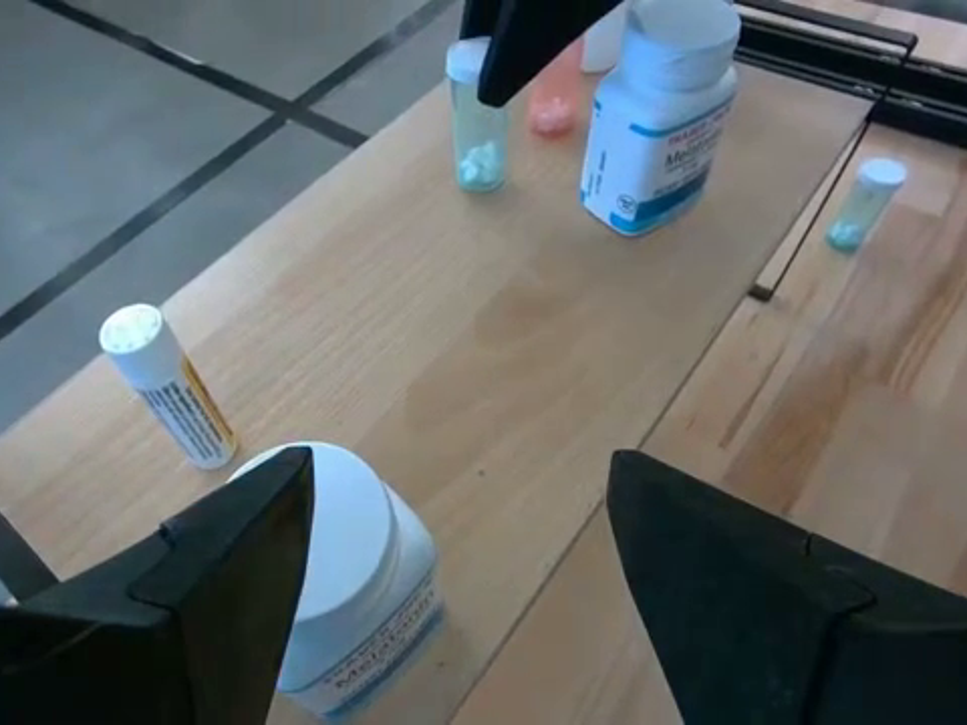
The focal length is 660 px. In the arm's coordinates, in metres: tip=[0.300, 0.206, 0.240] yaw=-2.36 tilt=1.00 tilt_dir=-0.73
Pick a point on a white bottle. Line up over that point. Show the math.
White bottle: at (353, 587)
Where the gripper would land: (485, 647)
Error right in the image ≈ -0.024 m
Error up in the image ≈ -0.009 m, ignoring height (the point only appears above the landing spot because of the viewpoint)
Image right, in the arm's axes = (cos(yaw), sin(yaw)) = (cos(-2.36), sin(-2.36)) = (-0.710, -0.704)
Image up, in the arm's axes = (-sin(yaw), cos(yaw)) = (0.704, -0.710)
Move = error right × image right + error up × image up = -0.024 × (-0.710, -0.704) + (-0.009) × (0.704, -0.710) = (0.011, 0.023) m
New position = tip + move = (0.300, 0.206) + (0.011, 0.023) = (0.311, 0.229) m
Length of the move = √(0.011² + 0.023²) = 0.025 m
Lined up to begin with (within 0.02 m)? 0.025 ≥ 0.02, so no
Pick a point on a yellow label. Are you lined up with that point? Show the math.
Yellow label: at (204, 399)
Where the gripper would land: (485, 647)
Error right in the image ≈ -0.086 m
Error up in the image ≈ 0.068 m
Image right, in the arm's axes = (cos(yaw), sin(yaw)) = (cos(-2.36), sin(-2.36)) = (-0.710, -0.704)
Image up, in the arm's axes = (-sin(yaw), cos(yaw)) = (0.704, -0.710)
Move = error right × image right + error up × image up = -0.086 × (-0.710, -0.704) + 0.068 × (0.704, -0.710) = (0.109, 0.012) m
New position = tip + move = (0.300, 0.206) + (0.109, 0.012) = (0.409, 0.218) m
Length of the move = √(0.109² + 0.012²) = 0.110 m
Lined up (within 0.02 m)? 0.110 ≥ 0.02, so no
